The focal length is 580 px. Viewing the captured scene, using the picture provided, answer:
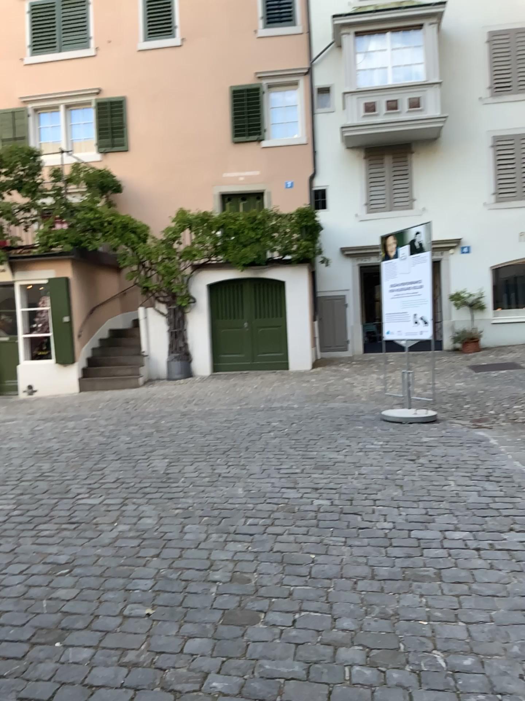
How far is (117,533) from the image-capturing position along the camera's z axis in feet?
11.7

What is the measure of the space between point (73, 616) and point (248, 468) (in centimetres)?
242

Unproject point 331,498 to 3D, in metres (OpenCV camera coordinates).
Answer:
(0.49, 1.09, 4.07)

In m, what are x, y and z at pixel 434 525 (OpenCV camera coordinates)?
(1.04, 1.10, 3.50)

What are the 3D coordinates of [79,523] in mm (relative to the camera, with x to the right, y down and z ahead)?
(-1188, 1175, 3799)

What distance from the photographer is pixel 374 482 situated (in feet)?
14.4

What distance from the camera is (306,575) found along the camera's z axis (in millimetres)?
2934

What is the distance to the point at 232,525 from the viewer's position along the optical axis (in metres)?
3.63

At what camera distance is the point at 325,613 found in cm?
256

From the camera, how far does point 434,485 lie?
4.24 metres

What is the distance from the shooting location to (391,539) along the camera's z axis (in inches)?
131

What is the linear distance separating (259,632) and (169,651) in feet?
1.24

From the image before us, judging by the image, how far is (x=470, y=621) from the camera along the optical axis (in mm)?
2461

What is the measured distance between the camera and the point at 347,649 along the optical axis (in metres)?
2.29
